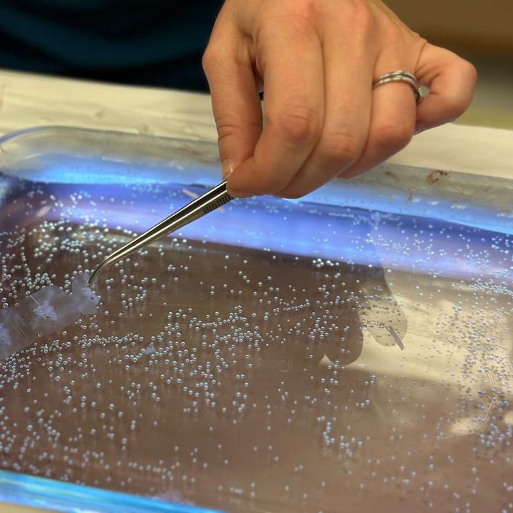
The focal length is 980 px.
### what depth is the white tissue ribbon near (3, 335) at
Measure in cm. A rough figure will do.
~37 centimeters

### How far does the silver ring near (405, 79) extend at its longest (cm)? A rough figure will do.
~2 centimeters

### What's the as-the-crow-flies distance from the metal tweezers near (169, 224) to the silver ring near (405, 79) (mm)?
~102 millimeters

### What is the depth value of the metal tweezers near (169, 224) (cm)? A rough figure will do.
~37 centimeters

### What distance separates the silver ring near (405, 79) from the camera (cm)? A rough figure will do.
~33 centimeters

